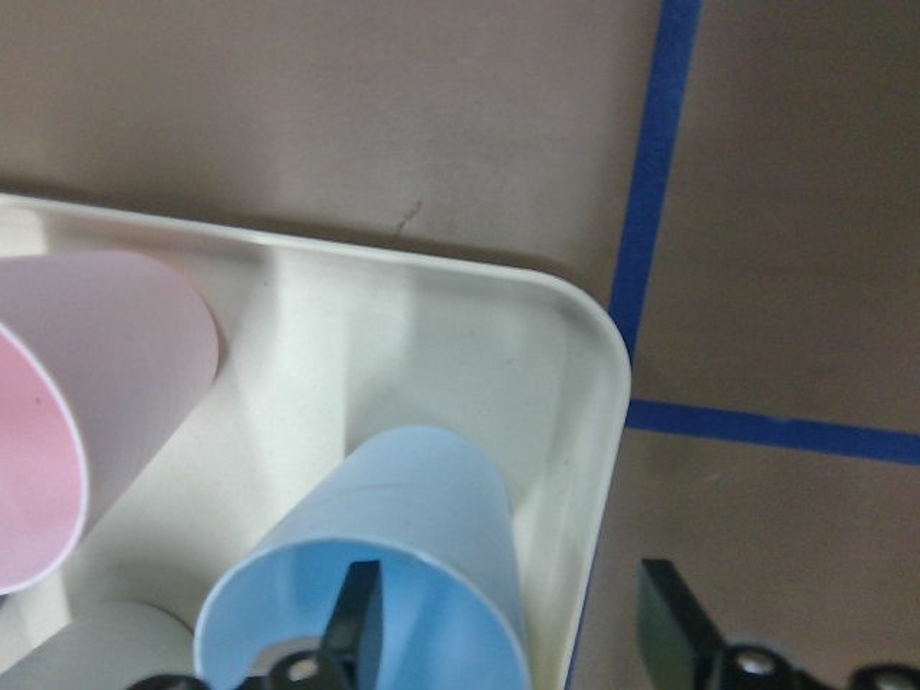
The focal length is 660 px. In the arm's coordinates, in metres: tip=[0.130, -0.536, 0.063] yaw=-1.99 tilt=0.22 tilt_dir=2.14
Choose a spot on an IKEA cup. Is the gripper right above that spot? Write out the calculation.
IKEA cup: pixel (122, 643)
Where the gripper would land: (515, 586)
Offset right in the image ≈ -0.138 m
Offset up in the image ≈ -0.064 m
Image right, in the arm's axes = (cos(yaw), sin(yaw)) = (cos(-1.99), sin(-1.99)) = (-0.407, -0.913)
Image up, in the arm's axes = (-sin(yaw), cos(yaw)) = (0.913, -0.407)
Move = offset right · image right + offset up · image up = -0.138 · (-0.407, -0.913) + (-0.064) · (0.913, -0.407) = (-0.002, 0.152) m
Target = tip + move = (0.130, -0.536) + (-0.002, 0.152) = (0.128, -0.384) m
Length of the move = √((-0.002)² + 0.152²) = 0.152 m
Lined up (within 0.02 m)? 0.152 ≥ 0.02, so no
